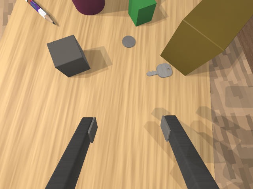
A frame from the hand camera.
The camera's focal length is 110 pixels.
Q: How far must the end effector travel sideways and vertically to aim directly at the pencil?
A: 152 mm left; 99 mm up.
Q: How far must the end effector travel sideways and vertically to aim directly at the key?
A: 58 mm right; 8 mm up.
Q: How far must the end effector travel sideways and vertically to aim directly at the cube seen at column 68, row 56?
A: 79 mm left; 37 mm up.
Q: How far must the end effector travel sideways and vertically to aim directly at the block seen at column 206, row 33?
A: 86 mm right; 64 mm up.
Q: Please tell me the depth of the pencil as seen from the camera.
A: 190 mm.
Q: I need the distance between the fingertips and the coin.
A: 157 mm.
